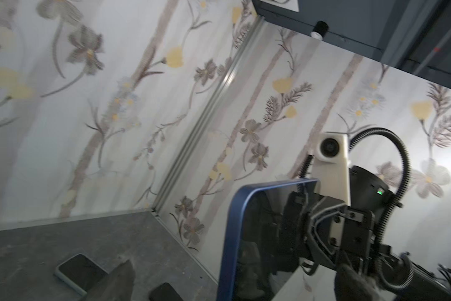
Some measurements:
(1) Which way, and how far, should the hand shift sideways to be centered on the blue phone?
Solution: Close to 0.7 inches to the right.
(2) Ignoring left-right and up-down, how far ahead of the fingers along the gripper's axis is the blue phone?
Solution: 0.9 inches ahead.
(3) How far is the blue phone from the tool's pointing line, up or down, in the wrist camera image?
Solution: 0.3 inches up relative to the gripper axis.
